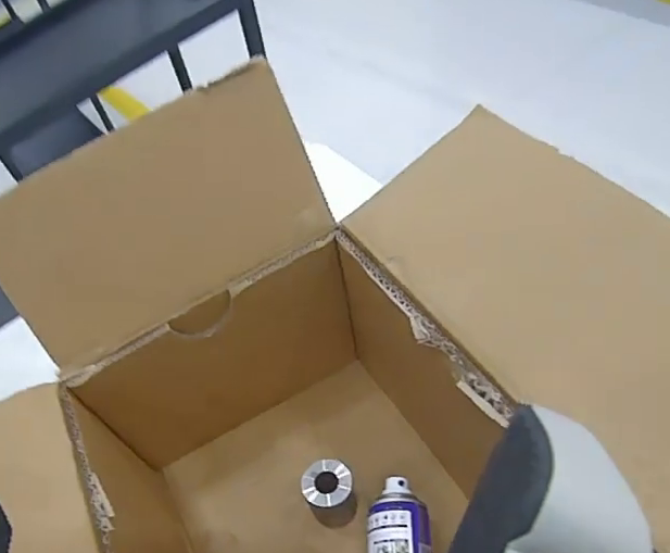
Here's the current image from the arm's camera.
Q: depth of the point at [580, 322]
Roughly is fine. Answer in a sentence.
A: Its depth is about 289 mm.
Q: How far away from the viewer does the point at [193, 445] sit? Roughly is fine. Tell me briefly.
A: 450 mm, roughly.
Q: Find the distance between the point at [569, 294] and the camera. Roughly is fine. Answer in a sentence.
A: The camera is 300 mm from the point at [569, 294].
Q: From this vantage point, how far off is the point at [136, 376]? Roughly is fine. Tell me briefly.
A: About 373 mm from the camera.
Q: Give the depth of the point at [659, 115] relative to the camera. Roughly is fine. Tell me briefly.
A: Maybe 1726 mm.
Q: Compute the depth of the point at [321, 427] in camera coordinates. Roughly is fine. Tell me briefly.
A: Looks like 451 mm.
